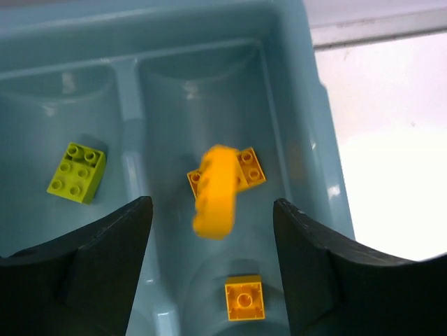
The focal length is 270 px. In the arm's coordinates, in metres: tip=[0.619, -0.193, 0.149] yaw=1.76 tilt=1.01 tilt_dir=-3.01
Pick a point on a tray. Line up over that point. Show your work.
Tray: pixel (315, 105)
Spot straight below the gripper: (204, 205)
Gap right in the picture ≈ 0.068 m
Gap up in the picture ≈ 0.063 m
Picture right, in the arm's axes = (cos(yaw), sin(yaw)) = (cos(1.76), sin(1.76)) = (-0.188, 0.982)
Picture up, in the arm's axes = (-sin(yaw), cos(yaw)) = (-0.982, -0.188)
Move = gap right * picture right + gap up * picture up = 0.068 * (-0.188, 0.982) + 0.063 * (-0.982, -0.188) = (-0.075, 0.055) m
Target = tip + move = (0.619, -0.193) + (-0.075, 0.055) = (0.544, -0.138) m
Distance to move = sqrt((-0.075)^2 + 0.055^2) = 0.093 m
Lined up before the move (within 0.02 m)? 0.093 >= 0.02, so no
